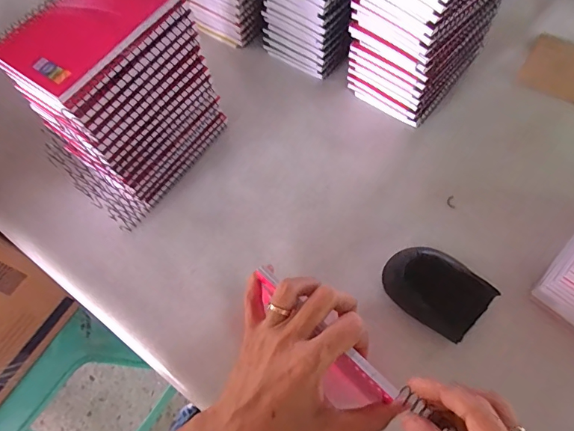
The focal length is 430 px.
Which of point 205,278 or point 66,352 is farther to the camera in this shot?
point 66,352

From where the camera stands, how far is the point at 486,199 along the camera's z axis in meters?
0.43

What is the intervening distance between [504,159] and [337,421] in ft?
1.04

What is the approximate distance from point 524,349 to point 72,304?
0.57 meters

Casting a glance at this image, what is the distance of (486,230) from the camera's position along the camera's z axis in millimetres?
418

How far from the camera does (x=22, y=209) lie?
18.00 inches

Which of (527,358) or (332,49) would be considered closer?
(527,358)

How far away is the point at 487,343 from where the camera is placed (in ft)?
1.23

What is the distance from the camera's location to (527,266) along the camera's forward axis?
398 millimetres

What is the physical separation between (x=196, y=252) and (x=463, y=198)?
27.2cm

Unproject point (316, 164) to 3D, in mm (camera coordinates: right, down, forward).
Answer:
(32, -54, 461)

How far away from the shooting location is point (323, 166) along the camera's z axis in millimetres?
458

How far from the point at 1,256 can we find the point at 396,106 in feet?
1.51

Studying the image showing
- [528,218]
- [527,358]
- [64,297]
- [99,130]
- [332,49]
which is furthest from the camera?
[64,297]

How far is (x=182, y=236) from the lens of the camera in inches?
16.81

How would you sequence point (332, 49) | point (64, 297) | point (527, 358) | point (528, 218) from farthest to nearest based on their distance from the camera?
point (64, 297) > point (332, 49) > point (528, 218) > point (527, 358)

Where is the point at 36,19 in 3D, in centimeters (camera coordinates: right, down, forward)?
(-18.9, -14.8, 32.4)

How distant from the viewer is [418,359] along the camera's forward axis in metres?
0.37

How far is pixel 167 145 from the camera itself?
1.354 feet

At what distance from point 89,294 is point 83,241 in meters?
0.06

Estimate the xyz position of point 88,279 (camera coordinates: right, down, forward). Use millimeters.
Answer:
(-191, 62, 413)

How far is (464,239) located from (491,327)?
8.4 cm

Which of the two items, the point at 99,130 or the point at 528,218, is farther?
the point at 528,218
